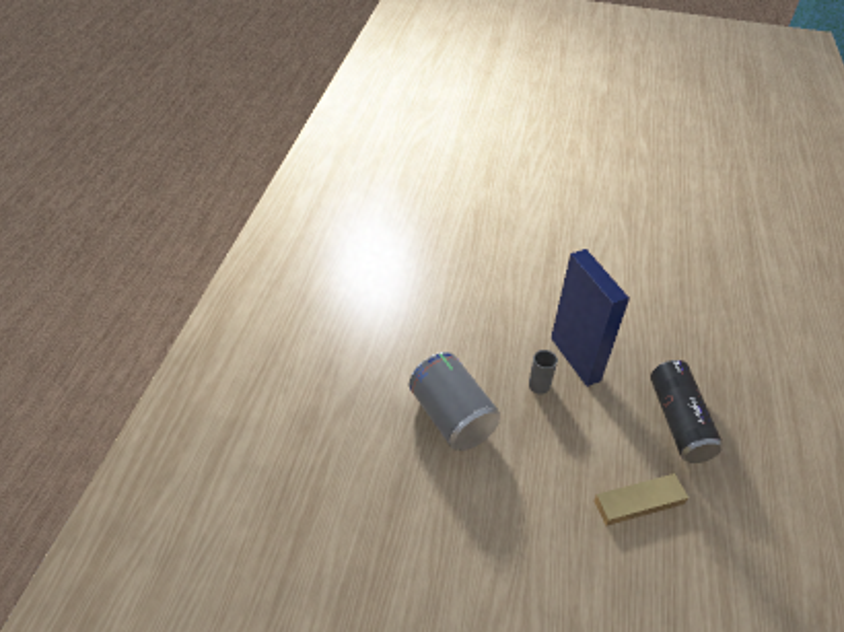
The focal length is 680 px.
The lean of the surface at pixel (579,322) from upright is 0°.
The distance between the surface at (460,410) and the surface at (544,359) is 16.4 cm.
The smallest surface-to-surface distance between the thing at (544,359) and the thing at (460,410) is 7.9 cm.
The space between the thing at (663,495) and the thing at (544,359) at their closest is 16.8 cm.
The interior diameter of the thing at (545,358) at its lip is 2.8 cm.
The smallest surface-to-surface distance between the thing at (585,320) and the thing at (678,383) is 6.2 cm.
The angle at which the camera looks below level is 46°.
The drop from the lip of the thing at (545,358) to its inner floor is 5.3 cm.
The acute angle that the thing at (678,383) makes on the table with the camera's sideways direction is 85°.
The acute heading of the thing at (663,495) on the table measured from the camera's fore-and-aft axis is 74°.
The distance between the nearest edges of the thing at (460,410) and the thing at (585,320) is 15.0 cm.
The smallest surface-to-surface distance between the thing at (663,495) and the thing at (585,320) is 16.3 cm.
